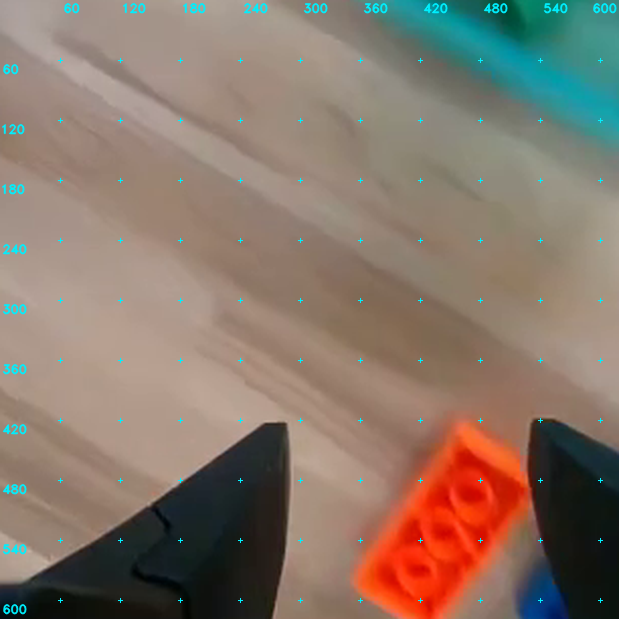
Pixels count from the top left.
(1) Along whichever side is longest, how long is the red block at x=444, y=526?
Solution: 6.8 centimetres
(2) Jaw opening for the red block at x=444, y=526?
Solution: 3.4 centimetres
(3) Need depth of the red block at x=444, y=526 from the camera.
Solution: 21.6 centimetres
